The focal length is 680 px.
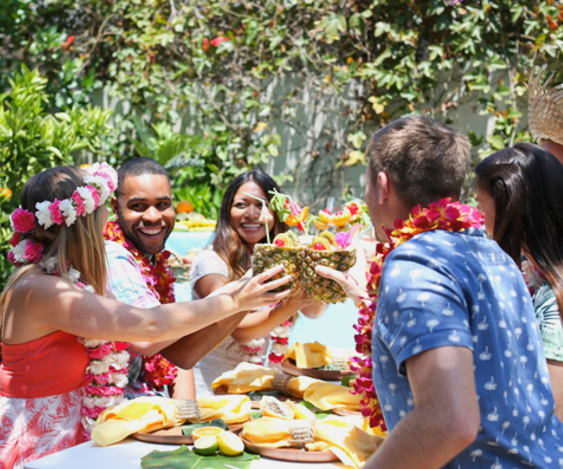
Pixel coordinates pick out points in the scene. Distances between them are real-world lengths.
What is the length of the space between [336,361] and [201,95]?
457 cm

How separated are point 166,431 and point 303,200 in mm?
4615

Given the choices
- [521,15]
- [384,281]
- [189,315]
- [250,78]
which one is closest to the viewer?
[384,281]

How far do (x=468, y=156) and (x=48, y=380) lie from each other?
1.63 m

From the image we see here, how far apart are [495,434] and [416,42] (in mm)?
5150

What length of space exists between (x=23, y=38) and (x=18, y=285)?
231 inches

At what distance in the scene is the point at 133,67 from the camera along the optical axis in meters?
7.04

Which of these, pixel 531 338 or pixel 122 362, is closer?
pixel 531 338

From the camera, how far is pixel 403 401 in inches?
52.8

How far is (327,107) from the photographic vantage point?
651cm

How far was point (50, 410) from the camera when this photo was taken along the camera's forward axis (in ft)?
7.78

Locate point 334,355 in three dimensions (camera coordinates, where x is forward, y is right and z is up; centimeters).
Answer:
(303, 24, -54)

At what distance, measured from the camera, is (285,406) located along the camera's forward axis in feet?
7.43

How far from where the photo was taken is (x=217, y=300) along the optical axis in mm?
2477

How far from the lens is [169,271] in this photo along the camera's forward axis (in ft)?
10.9

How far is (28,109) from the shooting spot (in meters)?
6.09

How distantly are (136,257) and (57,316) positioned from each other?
2.95 ft

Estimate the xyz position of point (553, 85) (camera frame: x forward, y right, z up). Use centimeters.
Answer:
(565, 226, 124)

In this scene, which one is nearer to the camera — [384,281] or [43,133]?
[384,281]

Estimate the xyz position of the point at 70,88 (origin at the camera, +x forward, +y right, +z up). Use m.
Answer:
(7.24, -2.25, 1.56)

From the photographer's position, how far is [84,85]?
712cm

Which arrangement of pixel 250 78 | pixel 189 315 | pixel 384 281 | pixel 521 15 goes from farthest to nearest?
pixel 250 78
pixel 521 15
pixel 189 315
pixel 384 281

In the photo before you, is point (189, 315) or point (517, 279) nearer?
point (517, 279)
